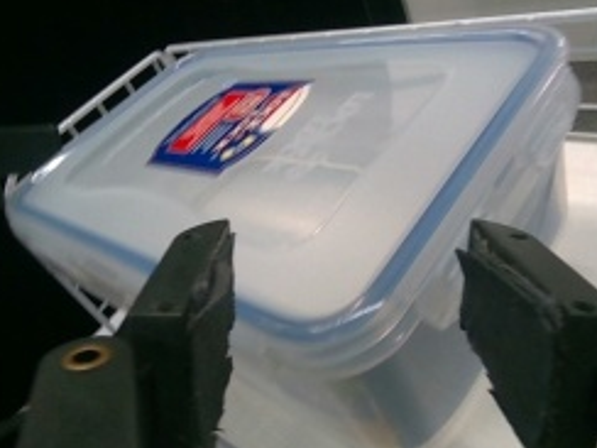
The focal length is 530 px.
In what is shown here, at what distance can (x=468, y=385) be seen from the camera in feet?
0.477

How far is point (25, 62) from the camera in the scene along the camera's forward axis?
41.35 inches

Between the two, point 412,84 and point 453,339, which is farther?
point 412,84

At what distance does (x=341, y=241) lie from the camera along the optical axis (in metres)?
0.120

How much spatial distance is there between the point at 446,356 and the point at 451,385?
1.0 cm

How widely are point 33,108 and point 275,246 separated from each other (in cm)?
111.0

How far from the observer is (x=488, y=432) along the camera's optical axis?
141mm

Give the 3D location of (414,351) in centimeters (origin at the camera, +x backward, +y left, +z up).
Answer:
(-12.1, -2.7, -2.9)

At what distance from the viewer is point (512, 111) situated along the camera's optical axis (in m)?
0.130

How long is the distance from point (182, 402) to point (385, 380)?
0.199 ft

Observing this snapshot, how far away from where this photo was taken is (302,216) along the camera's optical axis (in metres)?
0.133

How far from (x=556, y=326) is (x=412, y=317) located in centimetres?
3.9

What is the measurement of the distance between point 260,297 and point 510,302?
0.054 metres

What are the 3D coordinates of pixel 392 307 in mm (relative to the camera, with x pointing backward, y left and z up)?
(-106, -19, -17)

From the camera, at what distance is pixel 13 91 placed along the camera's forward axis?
104.5cm

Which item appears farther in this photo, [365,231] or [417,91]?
[417,91]

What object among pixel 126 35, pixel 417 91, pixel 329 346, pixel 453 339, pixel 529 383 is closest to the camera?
pixel 529 383

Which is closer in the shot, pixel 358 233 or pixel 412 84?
pixel 358 233

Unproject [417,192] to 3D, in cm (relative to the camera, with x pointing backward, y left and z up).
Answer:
(-12.2, -2.7, 0.7)

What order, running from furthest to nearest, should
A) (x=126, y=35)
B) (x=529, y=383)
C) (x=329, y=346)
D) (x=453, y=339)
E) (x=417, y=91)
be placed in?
(x=126, y=35)
(x=417, y=91)
(x=453, y=339)
(x=329, y=346)
(x=529, y=383)

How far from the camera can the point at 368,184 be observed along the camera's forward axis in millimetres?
132

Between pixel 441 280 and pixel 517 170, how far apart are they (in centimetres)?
4.1

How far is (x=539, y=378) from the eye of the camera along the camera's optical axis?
0.243 ft
